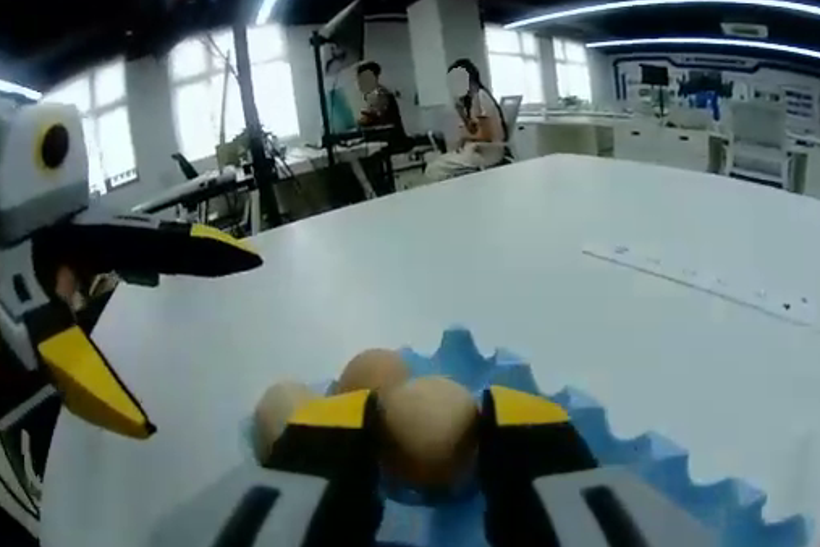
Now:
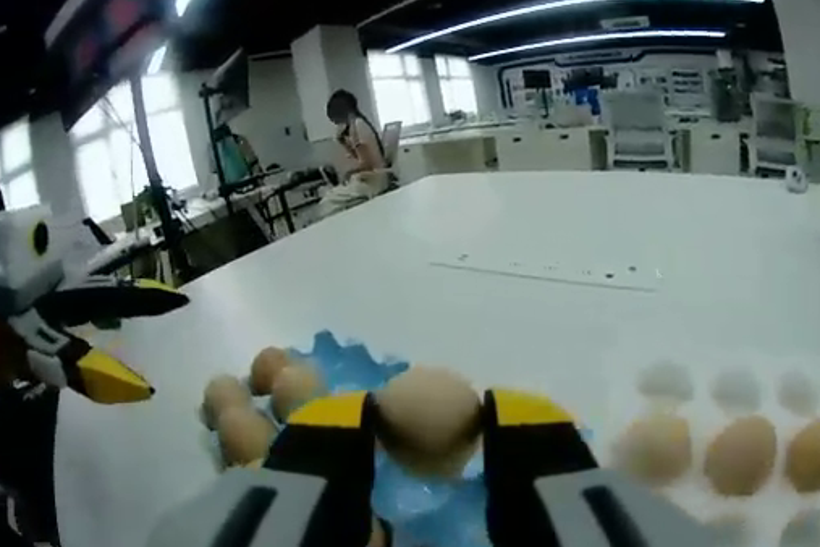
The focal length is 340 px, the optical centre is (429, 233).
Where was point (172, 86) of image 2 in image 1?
[281, 38]
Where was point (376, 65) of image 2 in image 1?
[493, 39]
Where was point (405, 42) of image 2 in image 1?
[524, 20]
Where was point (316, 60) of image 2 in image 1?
[432, 27]
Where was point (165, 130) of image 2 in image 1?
[270, 79]
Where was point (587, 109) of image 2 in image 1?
[708, 113]
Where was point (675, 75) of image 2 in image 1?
[788, 94]
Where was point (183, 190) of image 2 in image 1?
[284, 138]
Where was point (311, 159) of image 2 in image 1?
[420, 123]
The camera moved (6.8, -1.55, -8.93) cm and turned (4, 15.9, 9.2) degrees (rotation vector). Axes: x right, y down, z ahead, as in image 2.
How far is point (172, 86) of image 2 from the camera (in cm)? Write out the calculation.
In image 1: (281, 38)
Lens distortion: too large to triangulate
Estimated depth ≈ 315.1 cm
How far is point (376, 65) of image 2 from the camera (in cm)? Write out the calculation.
In image 1: (493, 39)
Lens distortion: too large to triangulate
Estimated depth ≈ 521.7 cm
